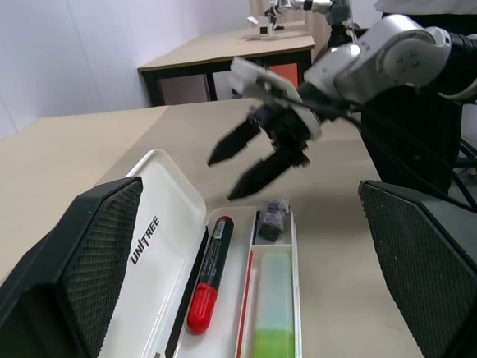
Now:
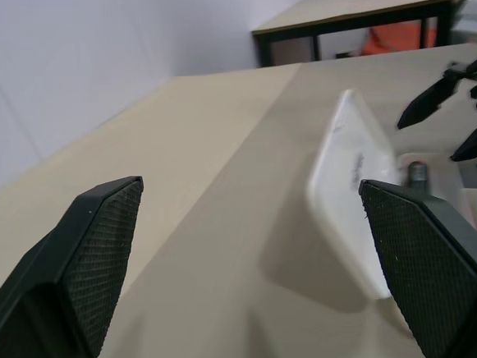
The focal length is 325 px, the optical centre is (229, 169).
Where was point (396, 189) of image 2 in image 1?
on the gripper
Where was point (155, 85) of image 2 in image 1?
[15, 127]
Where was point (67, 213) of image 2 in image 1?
on the gripper
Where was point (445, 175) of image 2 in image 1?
[246, 230]
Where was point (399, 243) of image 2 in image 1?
on the gripper
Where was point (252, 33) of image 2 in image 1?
[138, 70]
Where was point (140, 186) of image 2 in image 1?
on the gripper
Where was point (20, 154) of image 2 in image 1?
out of view
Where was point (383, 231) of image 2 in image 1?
on the gripper
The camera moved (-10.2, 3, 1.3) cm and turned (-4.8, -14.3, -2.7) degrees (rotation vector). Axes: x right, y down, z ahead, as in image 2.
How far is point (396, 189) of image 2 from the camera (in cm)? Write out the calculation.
Match in image 1: it moves with the camera, so can't triangulate
Depth by eye ≈ 8.7 cm
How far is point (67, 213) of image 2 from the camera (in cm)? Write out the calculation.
Match in image 1: it moves with the camera, so can't triangulate
Depth by eye ≈ 7.0 cm
